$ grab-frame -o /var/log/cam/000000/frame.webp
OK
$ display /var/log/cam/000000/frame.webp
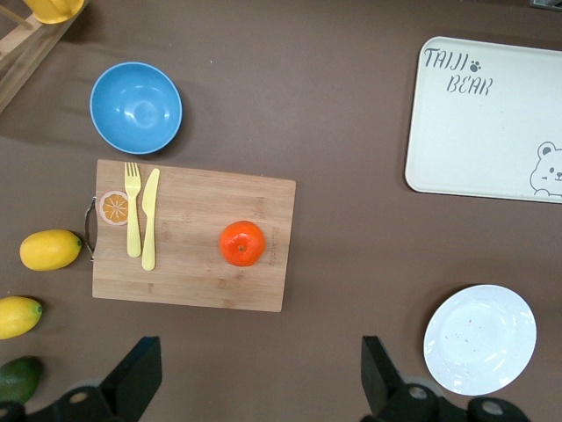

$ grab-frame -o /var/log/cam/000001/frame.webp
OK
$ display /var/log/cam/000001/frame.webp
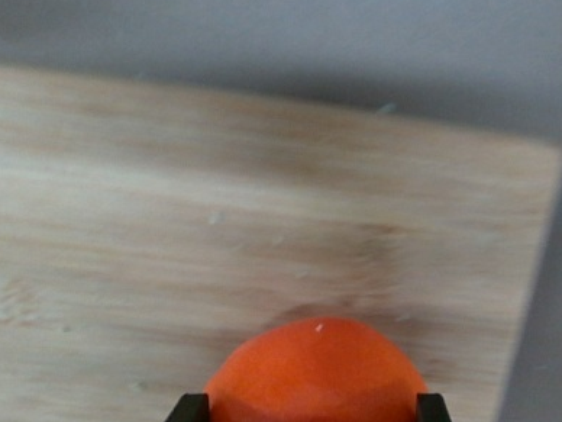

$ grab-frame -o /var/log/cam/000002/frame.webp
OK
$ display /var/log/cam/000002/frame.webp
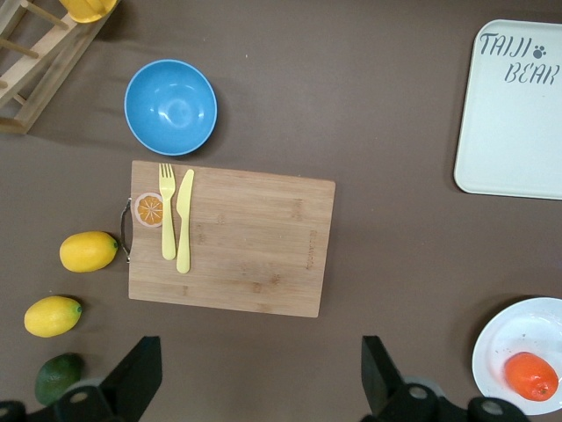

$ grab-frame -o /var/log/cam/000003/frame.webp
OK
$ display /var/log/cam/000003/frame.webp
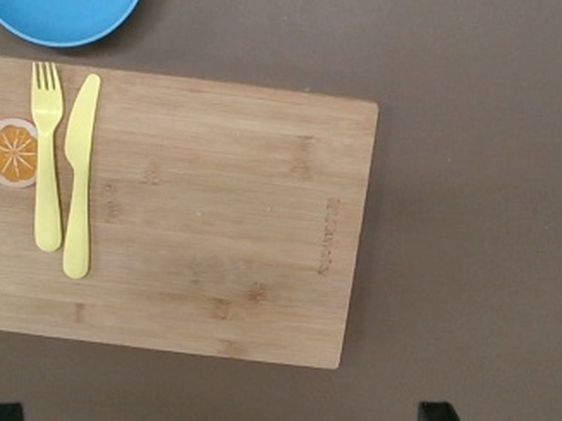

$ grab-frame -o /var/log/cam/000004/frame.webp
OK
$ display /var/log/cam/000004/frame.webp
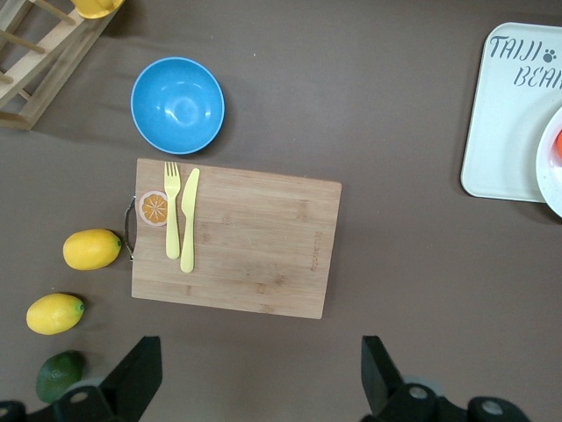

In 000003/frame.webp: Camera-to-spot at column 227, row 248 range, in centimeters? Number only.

57.6

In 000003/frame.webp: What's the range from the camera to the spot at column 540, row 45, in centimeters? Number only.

55.5

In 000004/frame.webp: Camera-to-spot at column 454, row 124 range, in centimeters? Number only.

54.9

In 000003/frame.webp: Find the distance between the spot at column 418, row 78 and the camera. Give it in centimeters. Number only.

55.8

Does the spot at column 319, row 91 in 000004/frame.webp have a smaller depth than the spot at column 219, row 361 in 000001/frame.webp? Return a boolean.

false

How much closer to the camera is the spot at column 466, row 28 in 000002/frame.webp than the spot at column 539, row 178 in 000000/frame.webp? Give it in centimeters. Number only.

10.6

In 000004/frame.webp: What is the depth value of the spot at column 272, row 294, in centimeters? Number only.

58.3

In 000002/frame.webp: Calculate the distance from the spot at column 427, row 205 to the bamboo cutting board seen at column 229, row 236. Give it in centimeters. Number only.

33.8

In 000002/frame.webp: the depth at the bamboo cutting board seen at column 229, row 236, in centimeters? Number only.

57.0

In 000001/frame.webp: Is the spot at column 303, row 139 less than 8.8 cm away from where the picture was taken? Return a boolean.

false

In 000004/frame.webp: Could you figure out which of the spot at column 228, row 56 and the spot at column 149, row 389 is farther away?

spot at column 228, row 56

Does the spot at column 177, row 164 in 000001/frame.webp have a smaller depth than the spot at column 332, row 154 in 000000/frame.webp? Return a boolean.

true

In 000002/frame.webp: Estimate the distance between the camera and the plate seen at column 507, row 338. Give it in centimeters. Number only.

61.2

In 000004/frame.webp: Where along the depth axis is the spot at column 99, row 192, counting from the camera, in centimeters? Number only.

56.5

